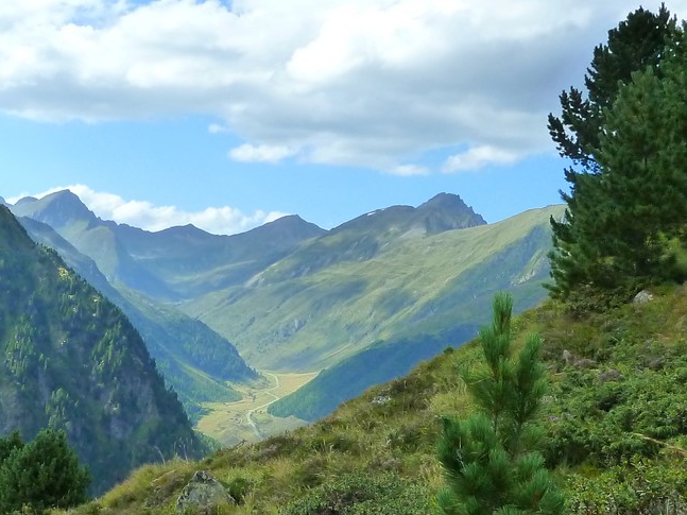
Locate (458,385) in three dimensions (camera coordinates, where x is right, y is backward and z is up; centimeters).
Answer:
(313, -2224, -363)

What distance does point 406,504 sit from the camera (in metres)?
11.7

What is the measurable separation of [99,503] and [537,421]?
1645 centimetres

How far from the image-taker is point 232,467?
20.3 metres

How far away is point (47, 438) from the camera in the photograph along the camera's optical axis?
98.7 ft

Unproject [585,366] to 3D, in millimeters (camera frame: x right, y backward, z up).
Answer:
(5692, -19357, -2626)

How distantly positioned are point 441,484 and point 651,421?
3.48 m

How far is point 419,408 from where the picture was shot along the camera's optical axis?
2187 centimetres

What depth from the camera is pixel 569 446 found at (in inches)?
515

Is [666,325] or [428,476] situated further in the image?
[666,325]

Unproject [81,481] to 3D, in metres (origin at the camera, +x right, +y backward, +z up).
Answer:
(-10.53, -29.56, -9.01)

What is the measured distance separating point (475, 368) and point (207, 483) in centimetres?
1095

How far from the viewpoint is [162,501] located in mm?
18108

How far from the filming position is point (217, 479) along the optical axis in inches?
693

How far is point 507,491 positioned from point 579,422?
767 cm

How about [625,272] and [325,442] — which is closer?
[325,442]

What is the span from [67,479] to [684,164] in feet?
78.7

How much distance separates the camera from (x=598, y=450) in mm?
12713

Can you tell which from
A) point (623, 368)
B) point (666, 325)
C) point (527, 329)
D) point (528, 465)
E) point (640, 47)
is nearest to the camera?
point (528, 465)

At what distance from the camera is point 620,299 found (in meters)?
24.2

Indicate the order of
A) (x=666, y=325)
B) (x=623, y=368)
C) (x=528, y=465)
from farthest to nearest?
(x=666, y=325), (x=623, y=368), (x=528, y=465)

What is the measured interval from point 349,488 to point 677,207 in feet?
47.7

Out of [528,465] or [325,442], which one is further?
[325,442]
